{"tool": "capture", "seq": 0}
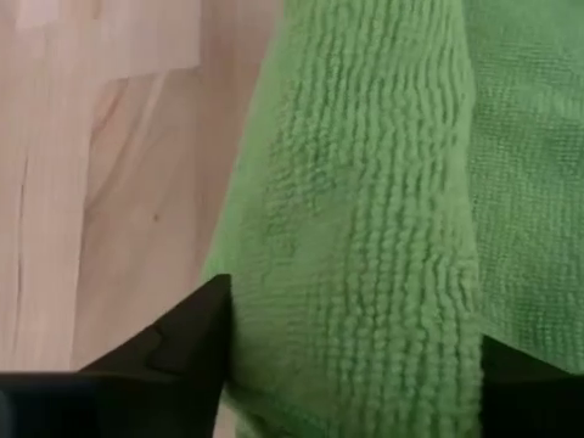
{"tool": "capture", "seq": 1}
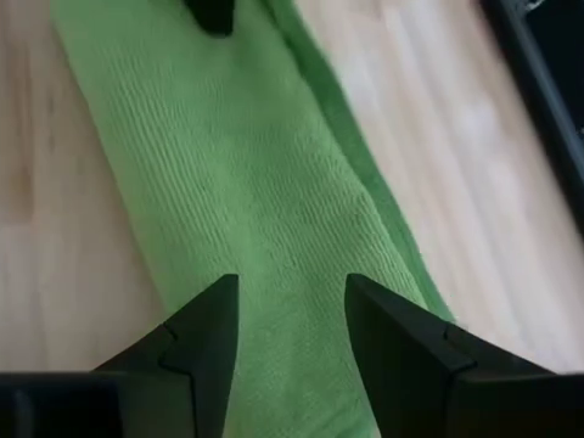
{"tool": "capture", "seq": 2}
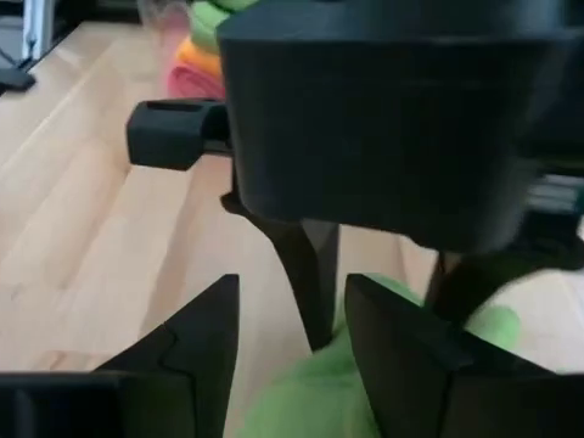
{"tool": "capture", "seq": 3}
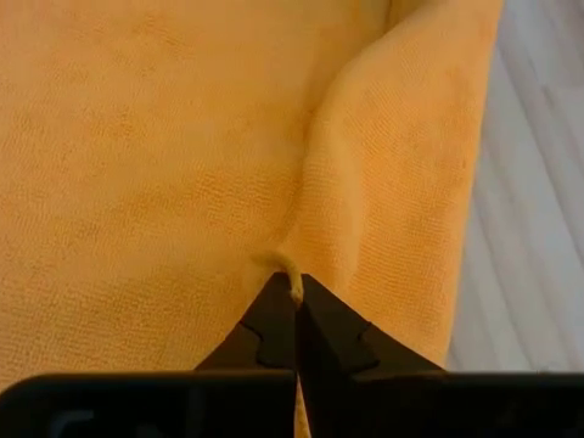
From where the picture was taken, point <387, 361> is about 6.2 centimeters away.
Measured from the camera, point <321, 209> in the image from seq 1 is 15.3 centimeters away.
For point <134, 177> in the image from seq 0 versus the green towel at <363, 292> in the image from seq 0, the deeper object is point <134, 177> in the image from seq 0.
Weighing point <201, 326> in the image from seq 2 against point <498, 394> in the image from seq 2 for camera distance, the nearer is point <498, 394> in the image from seq 2.
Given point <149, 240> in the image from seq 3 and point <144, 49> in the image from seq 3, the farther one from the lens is point <144, 49> in the image from seq 3.
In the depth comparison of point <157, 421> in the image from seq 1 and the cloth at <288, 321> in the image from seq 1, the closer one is point <157, 421> in the image from seq 1.
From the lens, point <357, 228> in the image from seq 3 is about 16.1 centimeters away.
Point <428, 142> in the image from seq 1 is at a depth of 26.6 centimeters.
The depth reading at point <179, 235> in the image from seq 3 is 15.6 centimeters.
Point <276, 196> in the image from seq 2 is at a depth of 7.2 centimeters.
